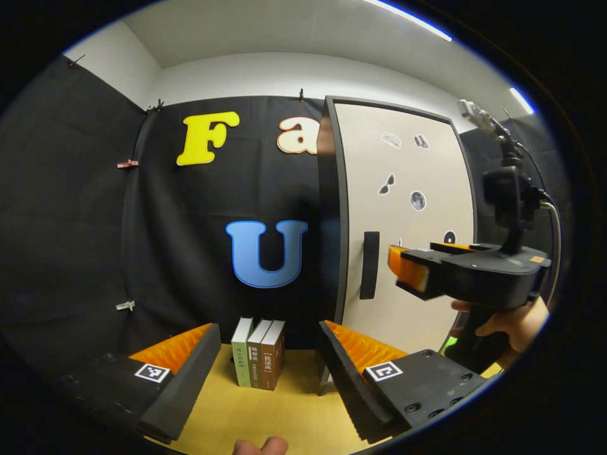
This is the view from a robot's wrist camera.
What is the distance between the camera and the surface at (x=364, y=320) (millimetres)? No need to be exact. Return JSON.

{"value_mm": 402}

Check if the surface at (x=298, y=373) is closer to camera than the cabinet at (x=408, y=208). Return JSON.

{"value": false}

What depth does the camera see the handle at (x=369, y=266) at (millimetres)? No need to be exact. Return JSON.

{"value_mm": 363}

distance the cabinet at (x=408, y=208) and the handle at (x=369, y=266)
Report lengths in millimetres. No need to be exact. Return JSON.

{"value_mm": 166}

